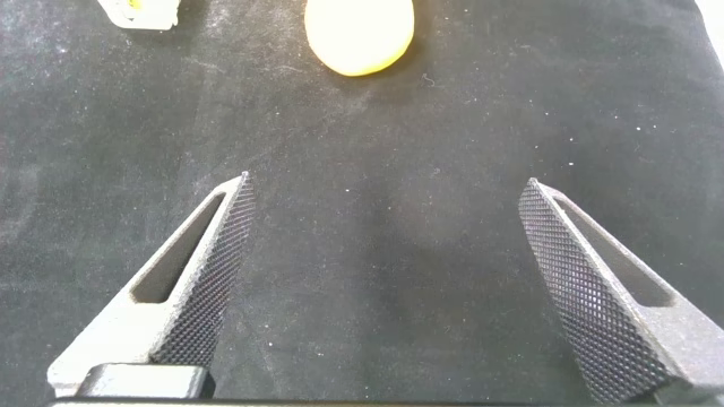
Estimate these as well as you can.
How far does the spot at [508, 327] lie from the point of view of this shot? 28.2 cm.
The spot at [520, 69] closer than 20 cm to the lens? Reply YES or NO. NO
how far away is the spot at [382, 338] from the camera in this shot The spot at [382, 338] sits about 28.4 cm away.
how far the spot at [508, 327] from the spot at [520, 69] Somewhere around 22.0 cm.
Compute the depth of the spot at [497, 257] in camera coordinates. Looks like 29.2 cm.
